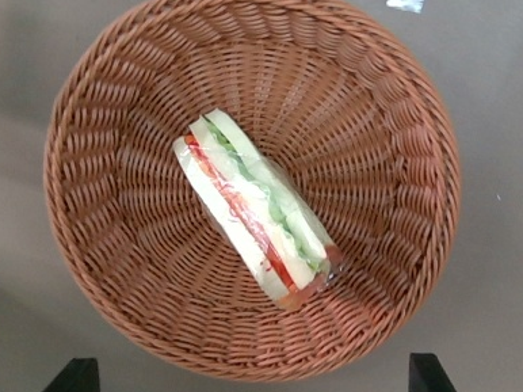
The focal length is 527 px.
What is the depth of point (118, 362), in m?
0.469
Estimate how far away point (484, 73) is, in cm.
39.7
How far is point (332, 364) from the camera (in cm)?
39.7
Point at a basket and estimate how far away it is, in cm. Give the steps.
Pixel: (123, 109)
Edges: (45, 179), (459, 179)
Span in the image = 459 - 45 = 414 px
Real span ≈ 29.1 cm
Distance = focal length × real span / span in the image = 527 × 29.1 / 414 = 37.0 cm
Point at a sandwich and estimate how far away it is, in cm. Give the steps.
Pixel: (254, 208)
Edges: (223, 230), (289, 183)
Span in the image = √((289 - 223)² + (230 - 183)²) = 81 px
Real span ≈ 5.3 cm
Distance = focal length × real span / span in the image = 527 × 5.3 / 81 = 34.5 cm
